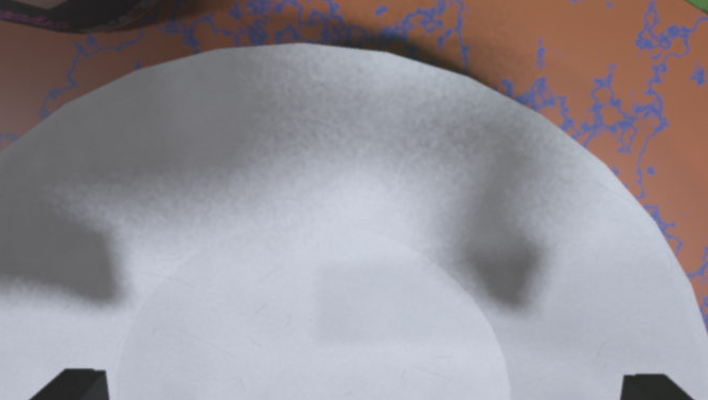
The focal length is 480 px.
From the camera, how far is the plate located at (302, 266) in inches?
4.6
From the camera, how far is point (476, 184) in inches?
4.0
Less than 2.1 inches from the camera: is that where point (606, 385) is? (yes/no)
no
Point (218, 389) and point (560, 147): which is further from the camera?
point (218, 389)
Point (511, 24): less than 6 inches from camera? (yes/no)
yes
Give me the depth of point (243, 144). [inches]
4.0
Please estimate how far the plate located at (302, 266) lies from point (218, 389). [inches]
1.6
